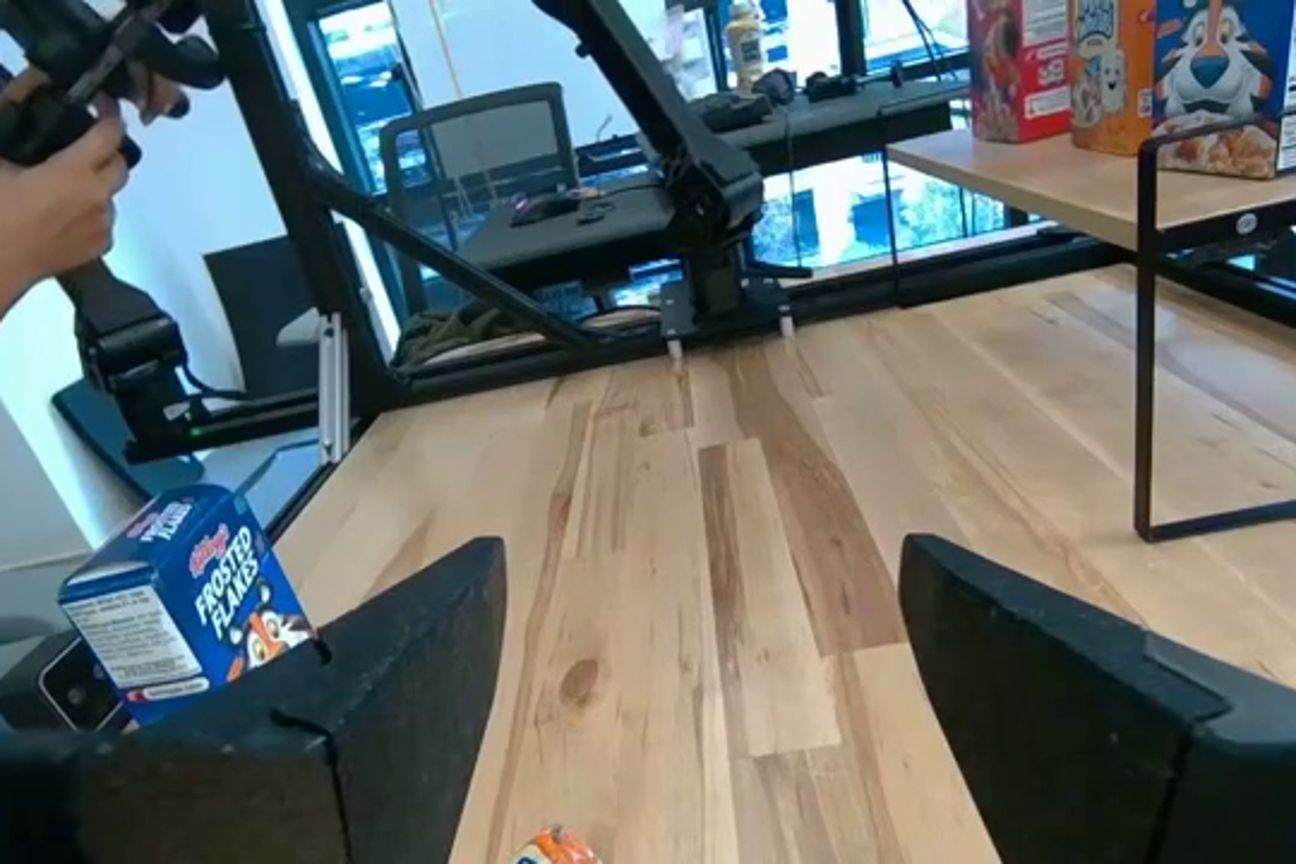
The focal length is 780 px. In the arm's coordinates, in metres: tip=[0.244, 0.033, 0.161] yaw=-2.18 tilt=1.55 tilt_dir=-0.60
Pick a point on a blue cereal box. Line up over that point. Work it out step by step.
Blue cereal box: pixel (178, 601)
Where the gripper would land: below the picture
Error right in the picture ≈ -0.207 m
Error up in the picture ≈ 0.155 m
Picture right, in the arm's axes = (cos(yaw), sin(yaw)) = (cos(-2.18), sin(-2.18)) = (-0.572, -0.820)
Picture up, in the arm's axes = (-sin(yaw), cos(yaw)) = (0.820, -0.572)
Move = error right × picture right + error up × picture up = -0.207 × (-0.572, -0.820) + 0.155 × (0.820, -0.572) = (0.246, 0.081) m
New position = tip + move = (0.244, 0.033) + (0.246, 0.081) = (0.490, 0.114) m
Length of the move = √(0.246² + 0.081²) = 0.259 m
Already lined up (within 0.02 m)? 0.259 ≥ 0.02, so no
